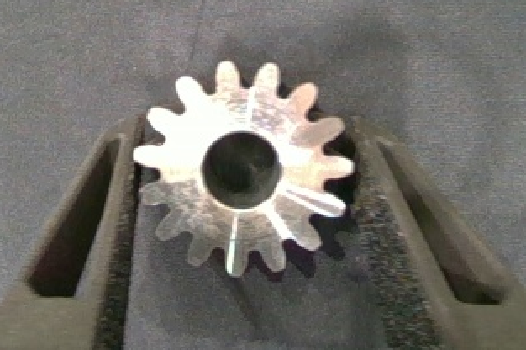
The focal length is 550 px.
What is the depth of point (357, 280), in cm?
13.2
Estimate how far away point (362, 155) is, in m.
0.113
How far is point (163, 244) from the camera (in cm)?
13.4
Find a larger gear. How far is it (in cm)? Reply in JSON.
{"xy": [244, 167], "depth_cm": 12.1}
